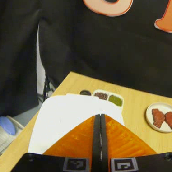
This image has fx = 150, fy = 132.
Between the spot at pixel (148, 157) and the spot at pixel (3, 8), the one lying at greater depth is the spot at pixel (3, 8).
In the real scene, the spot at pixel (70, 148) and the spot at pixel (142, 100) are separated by 70 cm, point to point.
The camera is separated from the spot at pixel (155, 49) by 67 cm.
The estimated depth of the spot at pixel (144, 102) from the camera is 71 cm.
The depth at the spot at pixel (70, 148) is 10 cm.
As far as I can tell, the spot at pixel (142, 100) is 72 cm from the camera.
